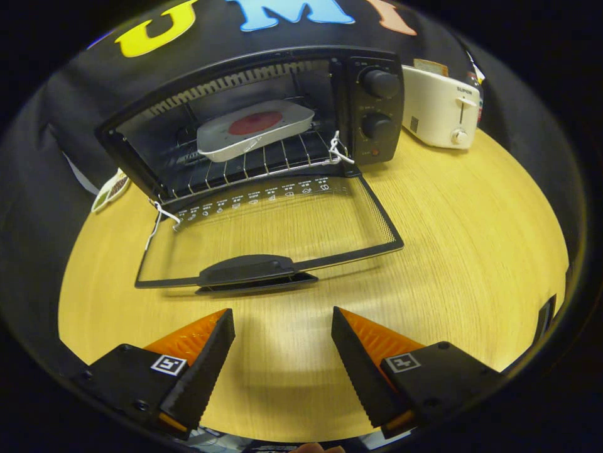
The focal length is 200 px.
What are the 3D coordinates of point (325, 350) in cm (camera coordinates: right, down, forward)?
(2.2, 11.6, 13.5)

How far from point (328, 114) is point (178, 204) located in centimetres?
23.4

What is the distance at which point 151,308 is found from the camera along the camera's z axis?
16.8 cm

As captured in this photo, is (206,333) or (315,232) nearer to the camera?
(206,333)

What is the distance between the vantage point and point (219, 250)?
0.663 feet

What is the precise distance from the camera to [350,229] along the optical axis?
199 mm

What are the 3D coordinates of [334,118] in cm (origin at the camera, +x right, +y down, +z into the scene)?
(3.8, -13.5, 18.9)

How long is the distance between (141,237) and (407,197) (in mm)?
372

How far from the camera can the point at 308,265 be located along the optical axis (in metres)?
0.152

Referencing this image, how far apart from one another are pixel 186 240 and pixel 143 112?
18.6cm

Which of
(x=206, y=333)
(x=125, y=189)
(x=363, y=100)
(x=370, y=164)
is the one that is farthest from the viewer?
(x=125, y=189)

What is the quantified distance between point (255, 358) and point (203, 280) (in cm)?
9.1

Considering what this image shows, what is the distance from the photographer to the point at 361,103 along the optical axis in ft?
0.538

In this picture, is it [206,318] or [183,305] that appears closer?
[206,318]

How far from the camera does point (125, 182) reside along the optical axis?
32.5 cm

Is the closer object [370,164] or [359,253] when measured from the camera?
[359,253]

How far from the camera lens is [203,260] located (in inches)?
7.72

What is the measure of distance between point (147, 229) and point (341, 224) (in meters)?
0.276

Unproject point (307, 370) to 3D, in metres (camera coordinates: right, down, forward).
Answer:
(0.008, 0.135, 0.124)

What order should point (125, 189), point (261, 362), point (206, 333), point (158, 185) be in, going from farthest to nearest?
1. point (125, 189)
2. point (158, 185)
3. point (261, 362)
4. point (206, 333)

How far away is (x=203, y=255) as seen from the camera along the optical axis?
200 mm

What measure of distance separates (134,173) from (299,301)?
0.254 metres

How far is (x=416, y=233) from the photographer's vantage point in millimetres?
187
